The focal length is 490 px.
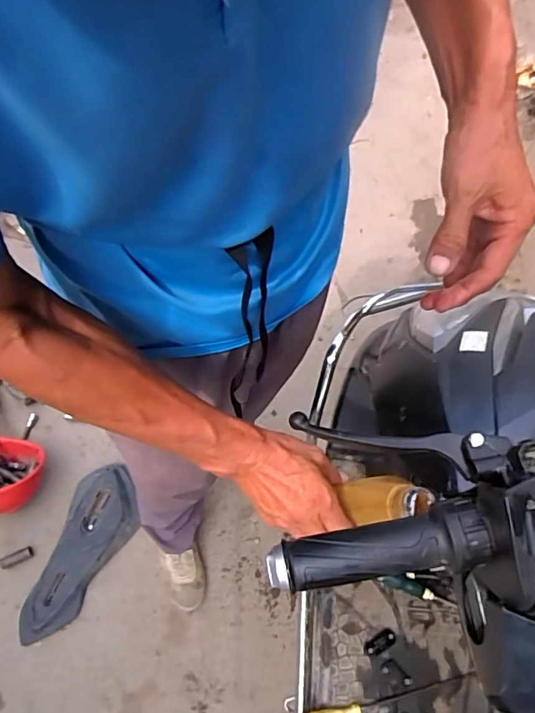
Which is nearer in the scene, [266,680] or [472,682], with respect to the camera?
[472,682]

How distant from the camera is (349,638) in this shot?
0.830 meters

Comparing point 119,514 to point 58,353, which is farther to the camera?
point 119,514

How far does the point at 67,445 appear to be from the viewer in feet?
4.263

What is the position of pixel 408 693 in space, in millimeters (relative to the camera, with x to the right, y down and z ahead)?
(236, 575, 793)

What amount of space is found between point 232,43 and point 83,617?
123.0 centimetres

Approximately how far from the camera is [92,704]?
1.019 m

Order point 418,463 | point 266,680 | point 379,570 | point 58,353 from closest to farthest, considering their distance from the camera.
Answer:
point 379,570 → point 58,353 → point 418,463 → point 266,680

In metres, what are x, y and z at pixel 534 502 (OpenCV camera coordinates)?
(0.159, 0.090, 0.295)

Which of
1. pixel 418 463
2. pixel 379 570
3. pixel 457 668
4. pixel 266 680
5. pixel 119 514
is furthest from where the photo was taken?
pixel 119 514

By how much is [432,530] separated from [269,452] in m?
0.190

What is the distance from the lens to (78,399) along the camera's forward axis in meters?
0.382

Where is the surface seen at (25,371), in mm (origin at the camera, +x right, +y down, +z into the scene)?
(-181, 14, 360)

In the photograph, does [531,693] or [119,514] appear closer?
[531,693]

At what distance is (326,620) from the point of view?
85.1 centimetres

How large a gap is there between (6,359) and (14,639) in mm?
1095

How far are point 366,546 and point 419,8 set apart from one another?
0.412 meters

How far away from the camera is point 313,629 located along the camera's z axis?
0.862 m

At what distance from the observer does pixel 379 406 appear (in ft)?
2.215

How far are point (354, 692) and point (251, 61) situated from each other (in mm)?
911

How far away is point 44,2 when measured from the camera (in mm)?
189

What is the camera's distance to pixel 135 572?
1164 millimetres

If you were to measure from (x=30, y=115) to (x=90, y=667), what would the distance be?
3.966 feet
